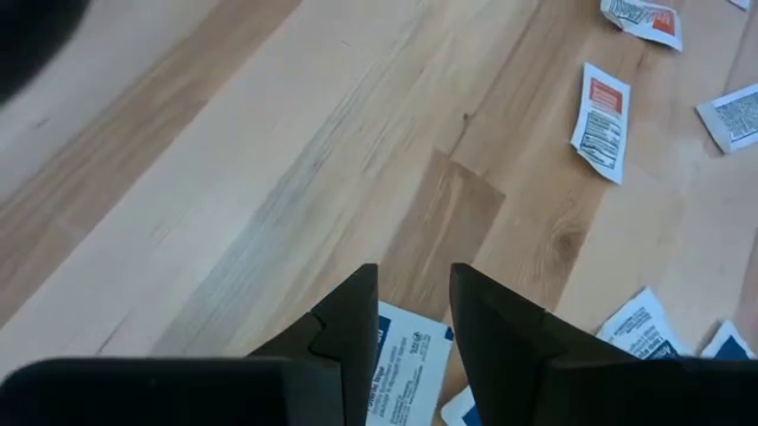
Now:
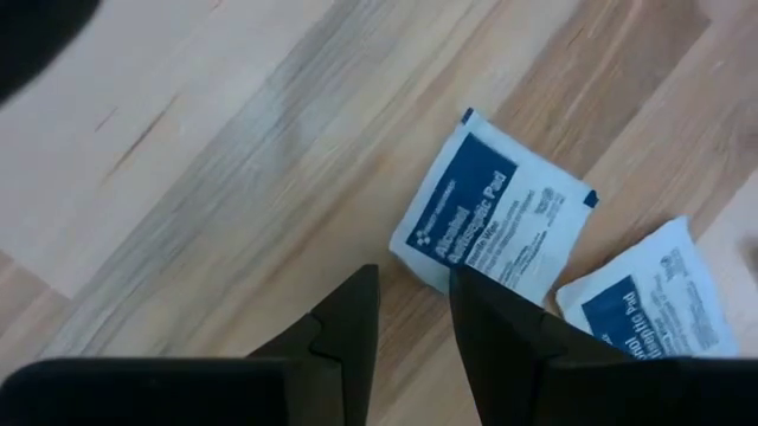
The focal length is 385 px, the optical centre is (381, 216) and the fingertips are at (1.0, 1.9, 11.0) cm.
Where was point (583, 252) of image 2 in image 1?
[453, 377]
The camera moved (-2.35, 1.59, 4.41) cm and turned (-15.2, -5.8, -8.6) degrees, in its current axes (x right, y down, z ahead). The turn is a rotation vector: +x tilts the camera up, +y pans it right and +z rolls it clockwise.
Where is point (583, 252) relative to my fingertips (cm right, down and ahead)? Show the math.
Same point in image 1: (453, 377)
Lens distortion: small
With the camera's turn undone = (453, 377) rotated by (15.2, 5.8, 8.6) degrees = (471, 280)
Disparity in x = 471 - 583 = -112 px
Pixels from centre = 471 - 381 = 90 px
Depth = (focal length × move right - pixels from centre × move ahead) / disparity = (385 × (-2.35) - 90 × 4.41) / (-112) = (-904.75 - 396.9) / (-112) = -1301.65 / (-112) = 11.6 cm
Right of the camera = (x - centre x) × depth / focal length = (583 - 381) × 11.6 / 385 = 6.1 cm
Down from the camera = (y - centre y) × depth / focal length = (252 - 216) × 11.6 / 385 = 1.1 cm
From the fingertips = (right, down, depth) - fingertips = (6.1, 1.1, 11.6) - (1.0, 1.9, 11.0) = (5.1, -0.8, 0.6) cm
Would the fingertips close on that exact spot? no
